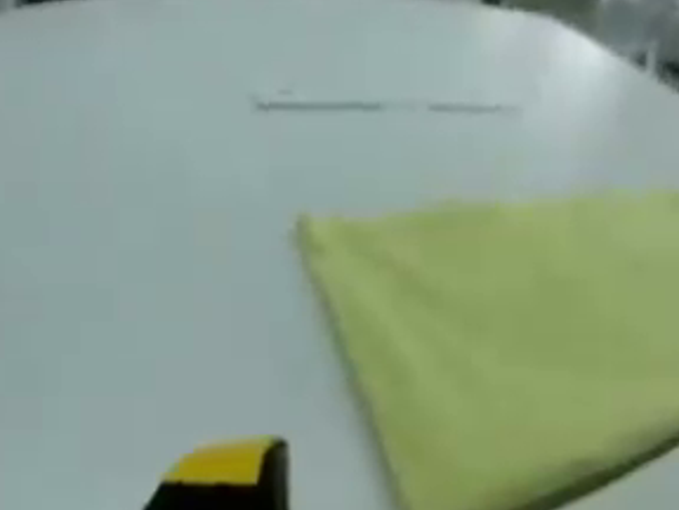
Q1. Is pixel (604, 69) more remote from the camera than the folded yellow cloth at (543, 341)?
A1. Yes.

Q2. i need the depth for pixel (201, 138)
Report lengths in inches.
A2. 16.6 in.

Q3. What distance is there between the folded yellow cloth at (543, 341) and pixel (302, 319) (inches)?
A3. 5.3 in.

Q4. the depth at pixel (119, 442) (inches)?
A4. 8.1 in.

Q5. Which is closer to where the photo was taken from, pixel (423, 310) or pixel (670, 487)?
A5. Pixel (670, 487).

Q6. For this image, determine the depth of pixel (284, 388). Report lengths in inches.
A6. 9.3 in.

